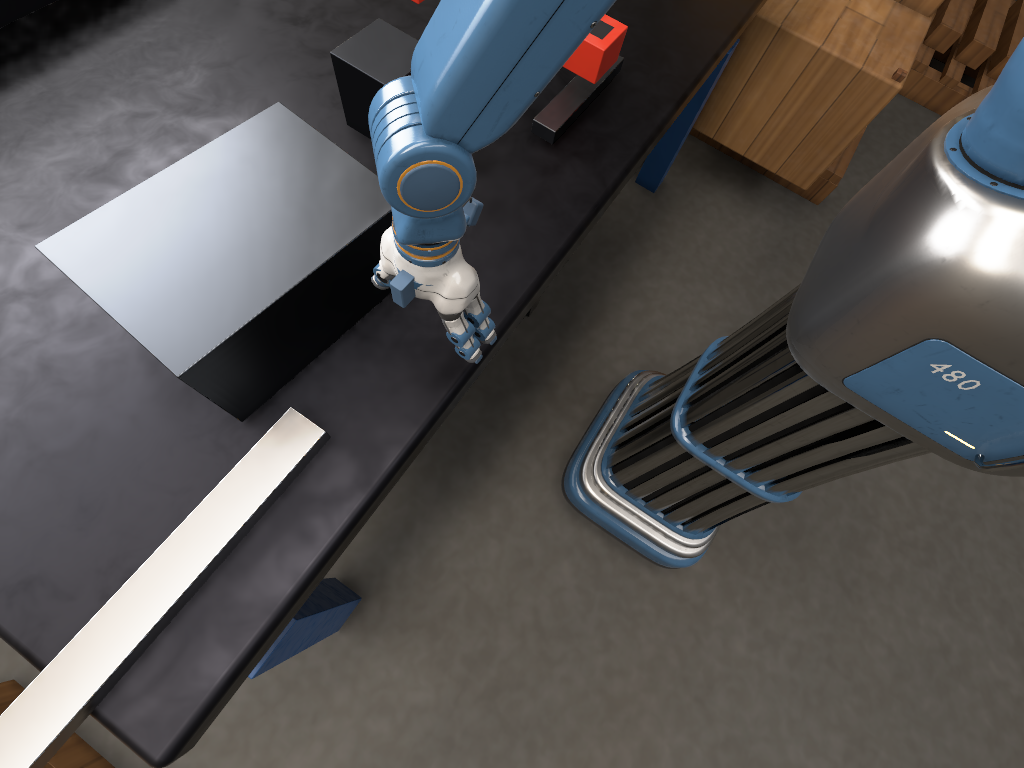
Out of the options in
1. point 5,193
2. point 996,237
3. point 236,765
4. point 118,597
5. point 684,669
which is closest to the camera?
point 996,237

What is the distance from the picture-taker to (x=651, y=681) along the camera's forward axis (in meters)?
1.323

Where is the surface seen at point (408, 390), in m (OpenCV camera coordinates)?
(-0.151, 0.009, 0.668)

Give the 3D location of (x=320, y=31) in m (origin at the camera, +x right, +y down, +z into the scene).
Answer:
(-0.387, -0.711, 0.925)

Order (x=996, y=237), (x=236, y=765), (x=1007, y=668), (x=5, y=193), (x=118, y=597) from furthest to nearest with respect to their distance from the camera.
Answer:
(x=1007, y=668), (x=236, y=765), (x=5, y=193), (x=118, y=597), (x=996, y=237)

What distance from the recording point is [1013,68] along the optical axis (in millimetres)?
381

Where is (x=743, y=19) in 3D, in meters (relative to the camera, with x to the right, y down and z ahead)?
(0.569, -0.895, 1.126)

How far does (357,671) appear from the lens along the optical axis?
1.246 m

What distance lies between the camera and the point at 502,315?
2.406ft

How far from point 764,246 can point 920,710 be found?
1.703 m

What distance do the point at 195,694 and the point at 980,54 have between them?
392.0cm

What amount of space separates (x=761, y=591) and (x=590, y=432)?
29.21 inches

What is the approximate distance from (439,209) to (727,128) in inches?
73.56

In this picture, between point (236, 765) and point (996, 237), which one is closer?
point (996, 237)

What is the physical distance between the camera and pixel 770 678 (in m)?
1.364

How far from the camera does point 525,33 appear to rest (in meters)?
0.247

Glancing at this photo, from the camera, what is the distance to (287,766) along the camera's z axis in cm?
115.4

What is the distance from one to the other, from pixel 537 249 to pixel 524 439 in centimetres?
86.3

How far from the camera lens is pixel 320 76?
0.879 m

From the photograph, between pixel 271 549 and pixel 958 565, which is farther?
pixel 958 565

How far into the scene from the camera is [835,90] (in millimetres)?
1486

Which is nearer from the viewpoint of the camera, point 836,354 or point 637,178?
point 836,354

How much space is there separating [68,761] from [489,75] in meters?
1.642
